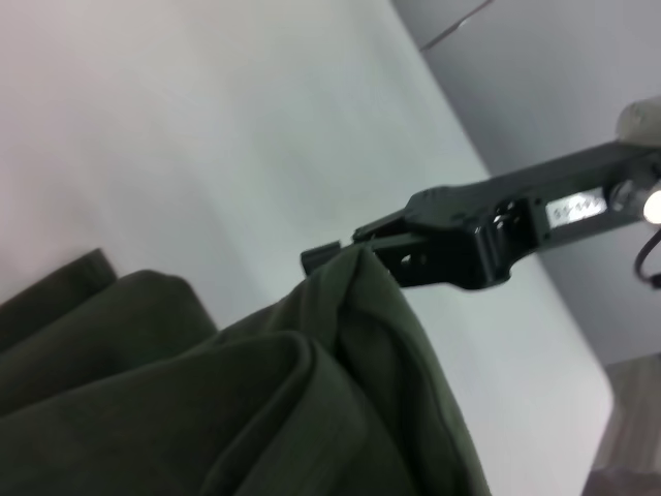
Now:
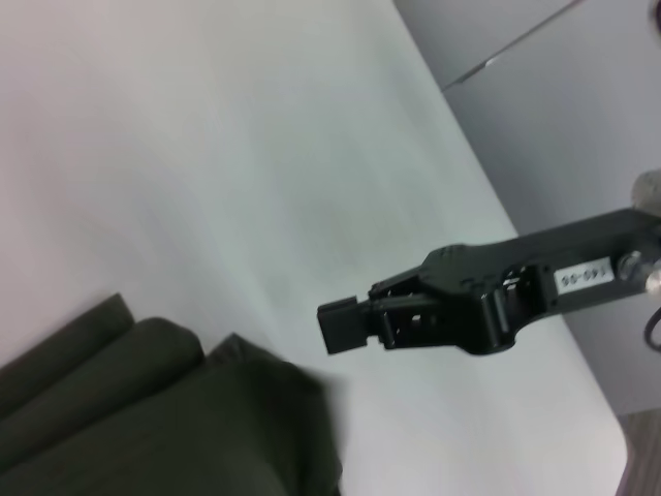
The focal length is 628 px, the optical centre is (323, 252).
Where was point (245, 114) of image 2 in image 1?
[225, 62]
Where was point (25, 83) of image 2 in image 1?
out of view
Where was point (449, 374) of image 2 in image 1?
[437, 322]
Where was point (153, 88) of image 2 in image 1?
[129, 34]
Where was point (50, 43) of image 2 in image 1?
out of view
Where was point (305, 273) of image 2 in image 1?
[290, 222]
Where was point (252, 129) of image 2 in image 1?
[233, 78]
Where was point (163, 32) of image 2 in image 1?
out of view
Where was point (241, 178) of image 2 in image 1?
[222, 127]
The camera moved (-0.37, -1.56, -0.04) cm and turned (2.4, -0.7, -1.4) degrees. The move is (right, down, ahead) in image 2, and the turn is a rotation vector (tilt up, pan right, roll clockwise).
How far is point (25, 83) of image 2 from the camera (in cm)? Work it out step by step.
Same point in image 1: out of view, so can't triangulate
Depth ≈ 30.8 cm
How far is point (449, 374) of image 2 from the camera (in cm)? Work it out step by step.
Same point in image 1: (437, 322)
Lens distortion: small
Without the rotation = (437, 322) rotated by (-2.4, 0.7, 1.4) degrees = (444, 352)
Disparity in y = 352 - 374 = -22 px
Pixels from centre = 352 - 252 = 100 px
Depth = (focal length * move down - pixels from centre * move ahead) / disparity = (628 * (-1.56) - 100 * (-0.04)) / (-22) = (-979.68 - (-4)) / (-22) = -975.68 / (-22) = 44.3 cm
